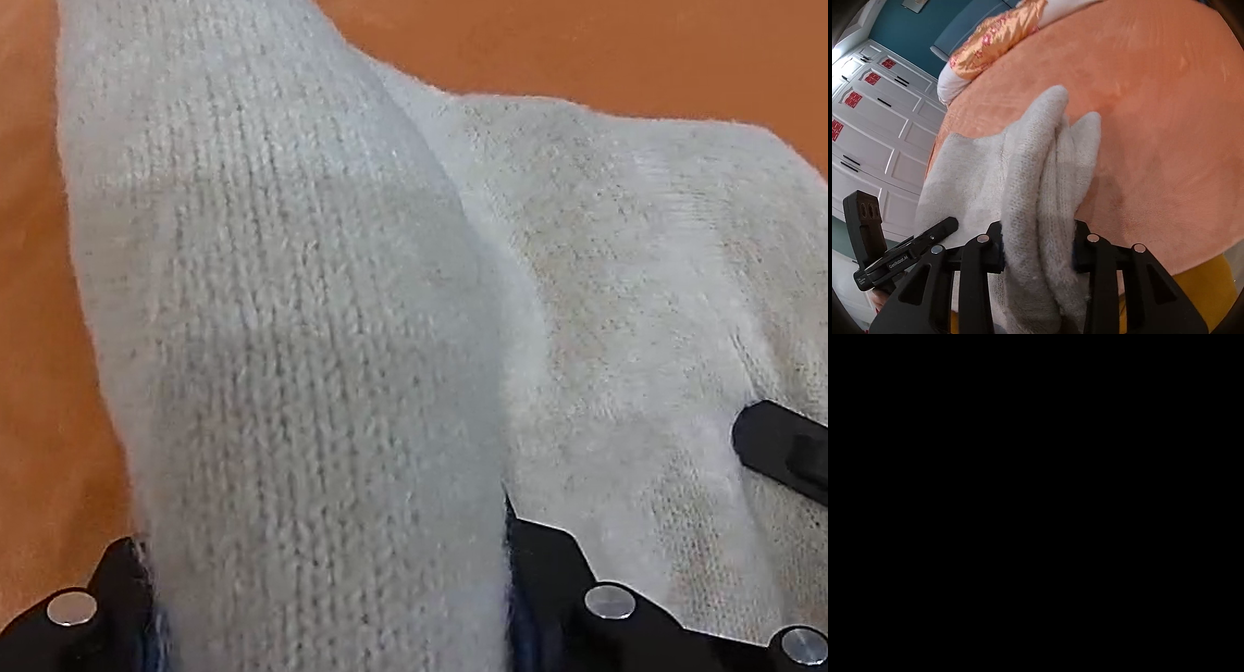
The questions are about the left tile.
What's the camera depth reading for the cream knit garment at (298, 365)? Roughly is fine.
The depth is 8 centimetres.

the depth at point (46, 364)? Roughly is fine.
About 18 centimetres.

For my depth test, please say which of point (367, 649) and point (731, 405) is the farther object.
Farther: point (731, 405)

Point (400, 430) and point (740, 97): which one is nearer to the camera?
Looks like point (400, 430).

